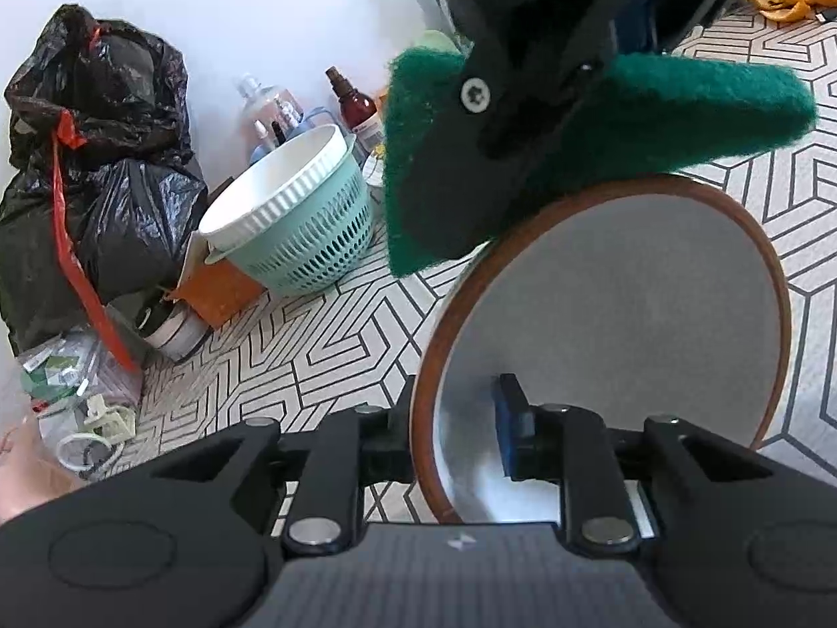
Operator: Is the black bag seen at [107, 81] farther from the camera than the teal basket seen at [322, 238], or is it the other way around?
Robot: black bag
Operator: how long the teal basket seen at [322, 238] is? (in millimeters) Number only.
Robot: 111
